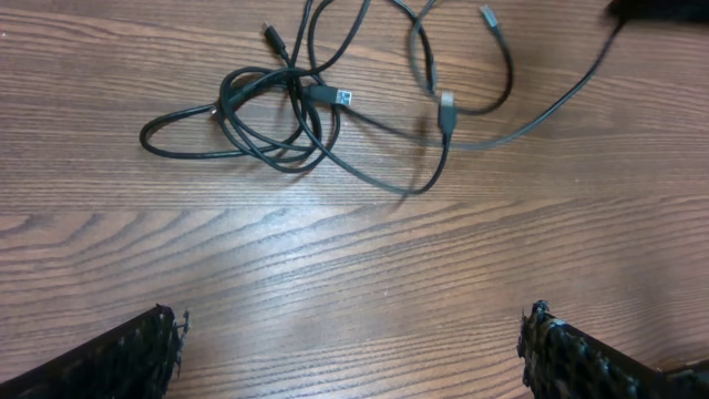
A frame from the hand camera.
What distance separates the point at 425,288 from the camera?
34 cm

What depth does the camera see the point at 391,181 at?
35 cm

How far from the point at 391,181 is the point at 425,288?
11 cm

Report the depth value at the point at 587,207.
42 cm

How far off is the point at 564,184 from whoever took this picture?
42 cm

Tell me the distance between the point at 455,318 and the point at 260,203.
21 cm

